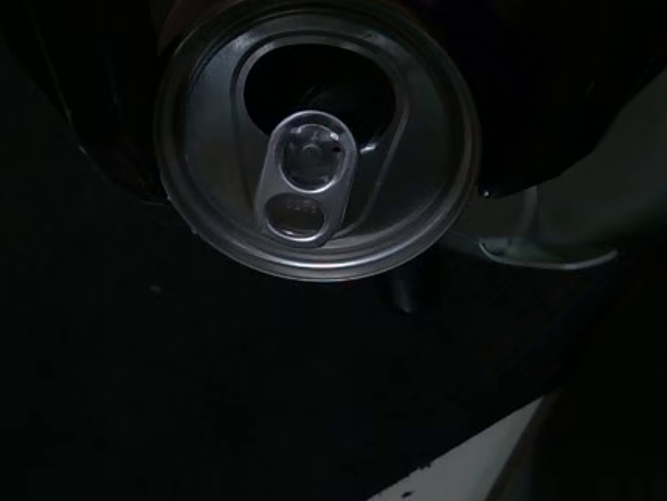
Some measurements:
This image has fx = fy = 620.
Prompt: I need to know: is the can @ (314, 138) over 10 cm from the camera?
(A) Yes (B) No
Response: (B)

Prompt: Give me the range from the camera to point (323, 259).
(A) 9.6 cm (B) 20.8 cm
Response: (A)

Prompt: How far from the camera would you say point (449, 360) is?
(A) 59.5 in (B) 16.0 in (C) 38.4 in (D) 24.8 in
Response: (D)

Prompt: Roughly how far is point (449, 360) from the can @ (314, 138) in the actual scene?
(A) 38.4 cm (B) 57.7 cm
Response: (B)

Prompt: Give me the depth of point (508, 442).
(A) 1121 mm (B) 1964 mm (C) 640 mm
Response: (C)

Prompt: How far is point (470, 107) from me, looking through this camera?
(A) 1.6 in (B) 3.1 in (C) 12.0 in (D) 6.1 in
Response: (B)

